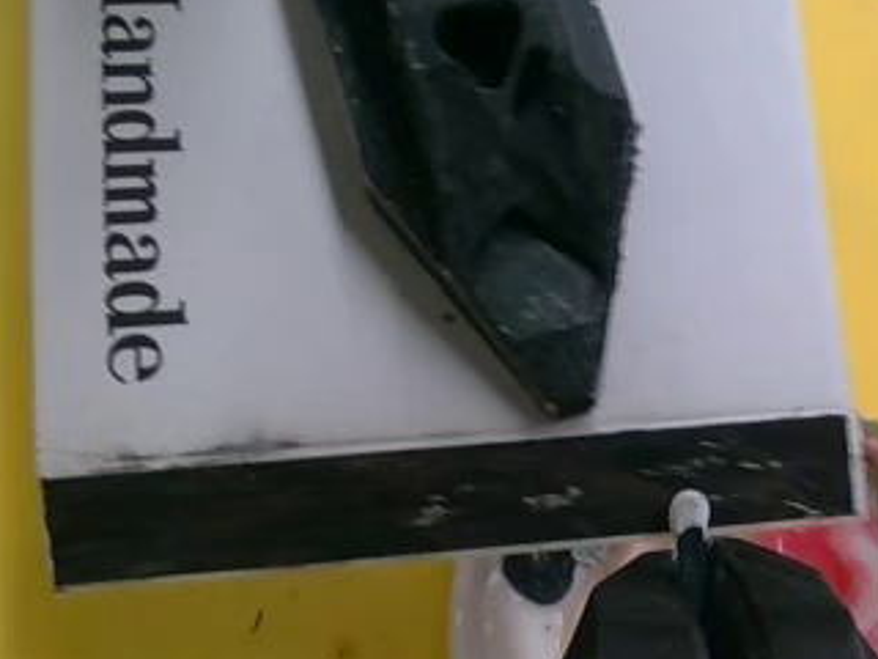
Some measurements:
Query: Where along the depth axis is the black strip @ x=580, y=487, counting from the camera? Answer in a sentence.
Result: The camera sees the black strip @ x=580, y=487 at a depth of 108 mm.
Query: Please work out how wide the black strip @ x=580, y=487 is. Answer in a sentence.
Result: The span of the black strip @ x=580, y=487 from edge to edge is 10 mm.
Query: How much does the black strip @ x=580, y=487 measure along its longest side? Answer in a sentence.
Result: At full length, the black strip @ x=580, y=487 measures close to 79 mm.
